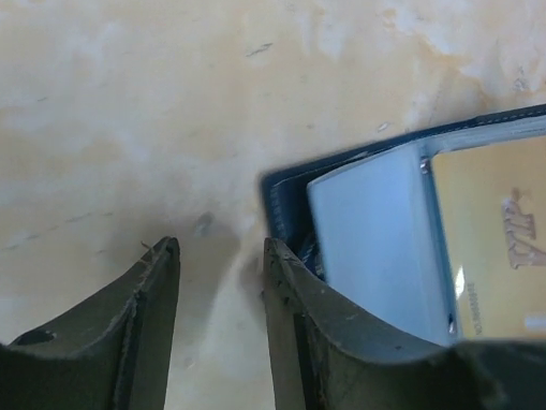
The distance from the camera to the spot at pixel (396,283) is 7.4 in.
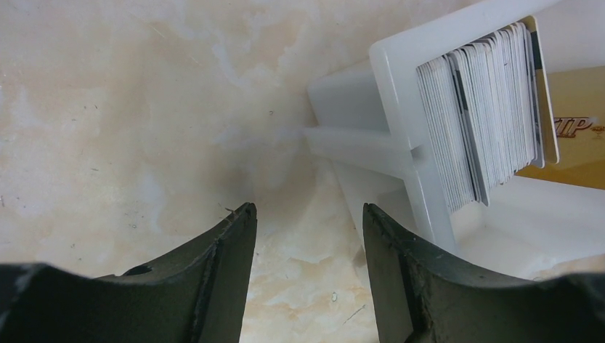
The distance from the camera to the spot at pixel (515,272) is 7.6 in.
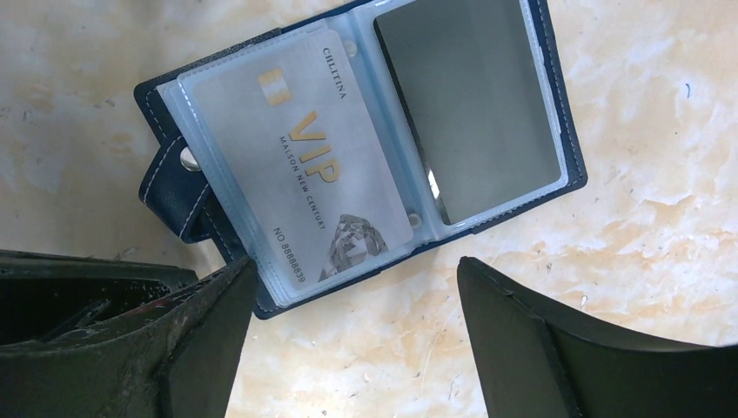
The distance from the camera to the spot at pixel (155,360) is 3.0 in.
